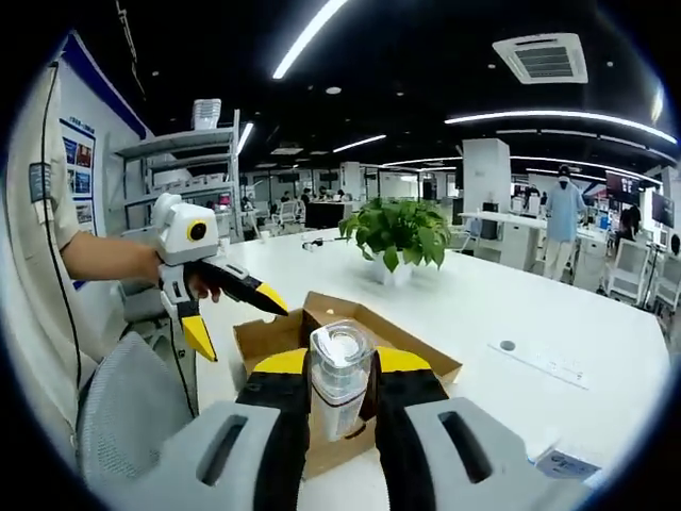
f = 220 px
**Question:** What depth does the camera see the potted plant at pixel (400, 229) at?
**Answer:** About 652mm.

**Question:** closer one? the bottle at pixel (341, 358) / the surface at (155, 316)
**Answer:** The bottle at pixel (341, 358).

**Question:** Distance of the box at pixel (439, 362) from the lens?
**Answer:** About 339mm.

